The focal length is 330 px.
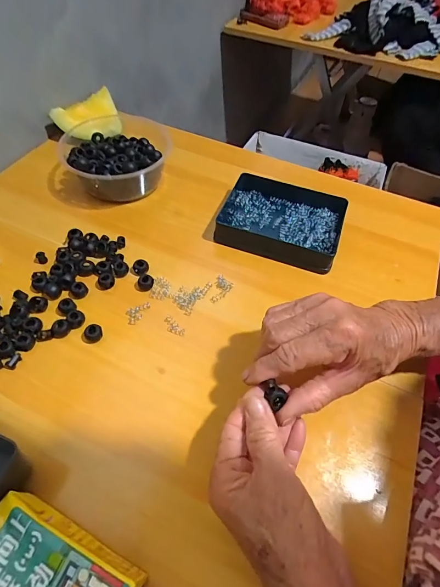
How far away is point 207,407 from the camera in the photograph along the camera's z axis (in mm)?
303

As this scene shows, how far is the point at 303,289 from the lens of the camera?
38.7cm

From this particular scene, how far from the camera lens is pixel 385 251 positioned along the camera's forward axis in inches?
16.63

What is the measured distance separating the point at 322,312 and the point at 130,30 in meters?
0.739

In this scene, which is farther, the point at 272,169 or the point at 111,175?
the point at 272,169

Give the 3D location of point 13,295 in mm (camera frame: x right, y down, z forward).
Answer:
(-221, 3, 358)

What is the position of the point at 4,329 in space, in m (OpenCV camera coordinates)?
(-0.215, 0.036, 0.334)

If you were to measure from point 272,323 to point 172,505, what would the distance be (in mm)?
162

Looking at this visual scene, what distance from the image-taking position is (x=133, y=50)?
2.318 ft

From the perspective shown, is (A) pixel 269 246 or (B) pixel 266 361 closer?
(B) pixel 266 361

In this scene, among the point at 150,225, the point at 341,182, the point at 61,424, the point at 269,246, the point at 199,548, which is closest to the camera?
the point at 199,548

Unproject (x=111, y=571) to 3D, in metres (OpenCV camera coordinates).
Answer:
(-0.066, 0.169, 0.203)

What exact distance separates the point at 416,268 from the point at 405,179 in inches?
25.72

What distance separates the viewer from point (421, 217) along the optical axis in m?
0.459

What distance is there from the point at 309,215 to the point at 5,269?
1.245ft

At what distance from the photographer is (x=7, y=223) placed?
42.5cm

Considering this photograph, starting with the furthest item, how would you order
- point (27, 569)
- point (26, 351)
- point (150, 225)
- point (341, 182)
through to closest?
point (341, 182)
point (150, 225)
point (26, 351)
point (27, 569)

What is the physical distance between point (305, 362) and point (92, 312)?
22.8 cm

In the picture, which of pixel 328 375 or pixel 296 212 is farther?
pixel 296 212

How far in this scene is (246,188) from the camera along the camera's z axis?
0.466 meters

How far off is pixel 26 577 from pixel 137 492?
83 mm

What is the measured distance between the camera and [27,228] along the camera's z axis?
425mm

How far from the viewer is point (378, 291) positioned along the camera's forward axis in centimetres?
38.8
